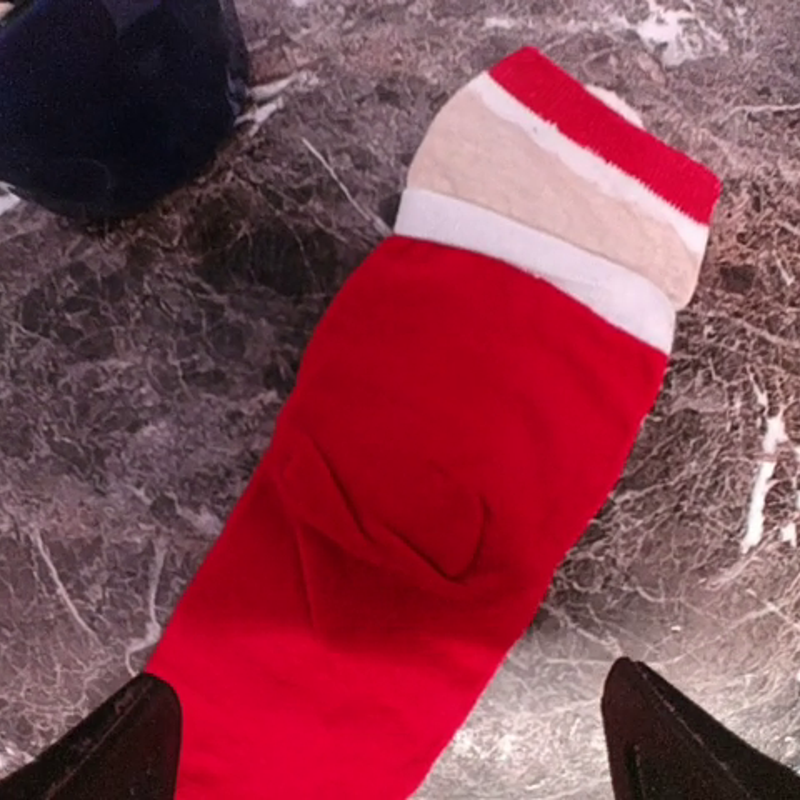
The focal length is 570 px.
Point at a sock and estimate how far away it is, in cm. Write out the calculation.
Position in the image: (469, 404)
Edge pixels: (295, 390), (571, 545)
Span in the image = sqrt((571 - 295)^2 + (545 - 390)^2) = 317 px
Real span: about 7.5 cm
Depth = focal length * real span / span in the image = 570 * 7.5 / 317 = 13.5 cm
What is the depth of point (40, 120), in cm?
9.4
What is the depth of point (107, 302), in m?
0.151
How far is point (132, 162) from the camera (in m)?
0.126
